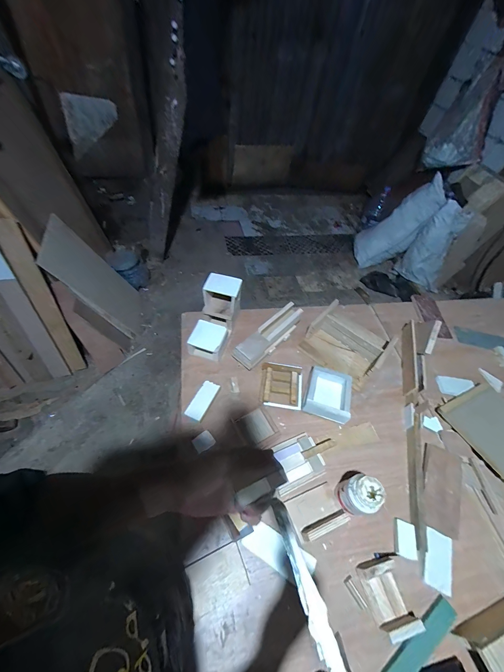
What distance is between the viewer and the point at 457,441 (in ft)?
2.66

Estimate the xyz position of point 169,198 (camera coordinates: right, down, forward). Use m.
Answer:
(-0.510, -0.845, 1.646)

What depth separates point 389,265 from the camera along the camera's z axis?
8.043 ft

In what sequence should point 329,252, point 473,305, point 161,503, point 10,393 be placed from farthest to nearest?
point 329,252
point 10,393
point 473,305
point 161,503

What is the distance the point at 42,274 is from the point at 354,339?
1351mm

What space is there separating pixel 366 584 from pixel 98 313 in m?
1.54

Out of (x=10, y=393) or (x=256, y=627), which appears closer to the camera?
(x=256, y=627)

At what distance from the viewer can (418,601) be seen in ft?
1.94

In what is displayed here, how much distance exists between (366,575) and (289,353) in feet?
1.96

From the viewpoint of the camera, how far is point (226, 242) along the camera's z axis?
7.933 feet

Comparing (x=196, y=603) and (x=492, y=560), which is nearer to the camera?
(x=196, y=603)

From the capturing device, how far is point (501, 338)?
1.08m

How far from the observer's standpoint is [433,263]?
218.1cm

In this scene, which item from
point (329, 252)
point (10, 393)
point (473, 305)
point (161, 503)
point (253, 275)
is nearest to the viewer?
point (161, 503)

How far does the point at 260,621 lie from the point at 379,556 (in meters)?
0.30

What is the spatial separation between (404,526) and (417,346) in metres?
0.53

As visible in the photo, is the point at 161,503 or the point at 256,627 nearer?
the point at 161,503

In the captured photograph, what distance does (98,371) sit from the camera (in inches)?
62.24

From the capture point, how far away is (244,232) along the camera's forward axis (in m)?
2.51

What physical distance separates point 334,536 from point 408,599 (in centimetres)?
18.5

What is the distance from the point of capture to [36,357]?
1.33 meters

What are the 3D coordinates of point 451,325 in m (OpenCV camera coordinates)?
(0.832, -0.043, 1.116)

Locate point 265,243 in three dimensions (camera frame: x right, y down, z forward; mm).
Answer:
(122, -863, 2496)
